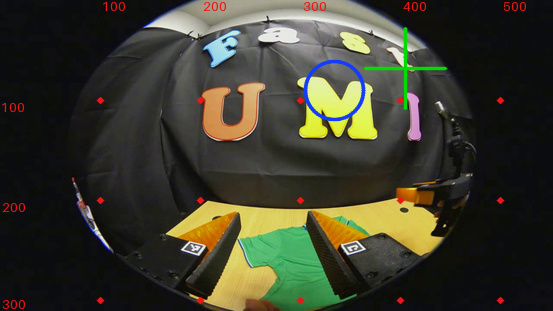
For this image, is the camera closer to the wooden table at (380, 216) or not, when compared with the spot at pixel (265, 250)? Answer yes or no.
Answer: No.
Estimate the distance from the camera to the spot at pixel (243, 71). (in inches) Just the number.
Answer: 20.2
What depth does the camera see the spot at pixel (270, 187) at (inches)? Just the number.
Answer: 20.9
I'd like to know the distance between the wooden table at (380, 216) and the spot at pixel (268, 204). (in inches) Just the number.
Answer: 18.7
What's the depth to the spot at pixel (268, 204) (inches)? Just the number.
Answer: 21.7
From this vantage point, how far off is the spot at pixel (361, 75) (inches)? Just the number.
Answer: 17.3
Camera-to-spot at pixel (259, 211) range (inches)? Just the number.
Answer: 20.1
